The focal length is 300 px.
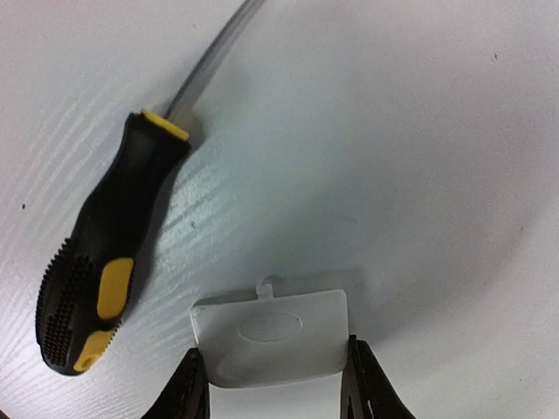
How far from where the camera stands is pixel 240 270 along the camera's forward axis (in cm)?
8.8

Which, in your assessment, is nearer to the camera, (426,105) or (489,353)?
(426,105)

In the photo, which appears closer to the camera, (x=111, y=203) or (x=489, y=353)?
(x=111, y=203)

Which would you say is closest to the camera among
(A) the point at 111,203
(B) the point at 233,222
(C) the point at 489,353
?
(A) the point at 111,203

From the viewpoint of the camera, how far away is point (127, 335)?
0.302ft

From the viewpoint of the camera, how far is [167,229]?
8.4cm

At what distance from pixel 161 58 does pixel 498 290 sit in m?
0.149

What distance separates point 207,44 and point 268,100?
0.077ft

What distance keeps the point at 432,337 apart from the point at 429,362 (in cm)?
1.5

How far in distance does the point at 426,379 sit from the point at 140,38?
16.7 centimetres

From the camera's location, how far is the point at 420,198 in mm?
87

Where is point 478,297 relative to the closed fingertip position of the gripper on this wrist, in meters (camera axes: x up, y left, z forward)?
(0.017, -0.083, 0.005)

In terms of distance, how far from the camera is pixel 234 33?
0.236 ft

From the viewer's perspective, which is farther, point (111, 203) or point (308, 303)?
point (308, 303)

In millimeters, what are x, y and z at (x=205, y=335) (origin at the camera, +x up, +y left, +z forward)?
(-40, 21, 87)

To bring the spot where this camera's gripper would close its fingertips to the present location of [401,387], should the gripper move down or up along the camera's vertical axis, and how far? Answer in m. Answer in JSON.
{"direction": "down", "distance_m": 0.025}

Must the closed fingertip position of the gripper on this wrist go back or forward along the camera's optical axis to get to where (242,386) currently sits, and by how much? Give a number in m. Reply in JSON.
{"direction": "back", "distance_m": 0.023}

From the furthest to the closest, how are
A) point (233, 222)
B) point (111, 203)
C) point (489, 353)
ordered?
point (489, 353)
point (233, 222)
point (111, 203)

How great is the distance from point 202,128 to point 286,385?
9.4 centimetres

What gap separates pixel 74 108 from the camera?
73mm

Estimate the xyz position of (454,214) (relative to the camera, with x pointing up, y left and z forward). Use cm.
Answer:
(-0.1, -6.1, 8.9)

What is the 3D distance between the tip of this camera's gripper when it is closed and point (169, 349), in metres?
0.036

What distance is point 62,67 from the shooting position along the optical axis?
7.0 cm

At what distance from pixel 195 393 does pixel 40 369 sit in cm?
9.0

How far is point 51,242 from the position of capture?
0.082 m

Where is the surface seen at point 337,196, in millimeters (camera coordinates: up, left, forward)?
(4, -18, 85)

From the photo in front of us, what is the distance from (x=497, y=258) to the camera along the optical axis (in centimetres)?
9.5
